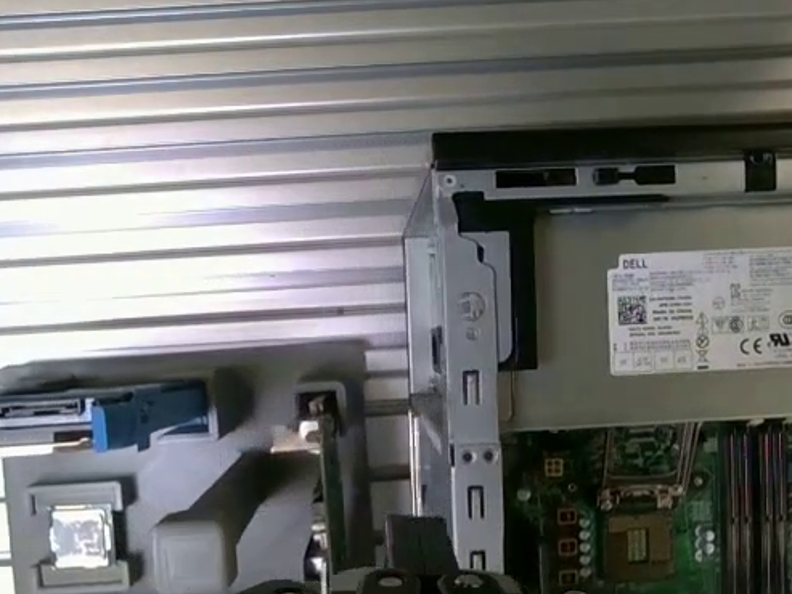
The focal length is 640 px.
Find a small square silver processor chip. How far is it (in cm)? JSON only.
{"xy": [82, 528], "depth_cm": 36.1}
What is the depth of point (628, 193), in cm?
21.2
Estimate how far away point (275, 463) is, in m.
0.372
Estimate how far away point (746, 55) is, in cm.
36.9
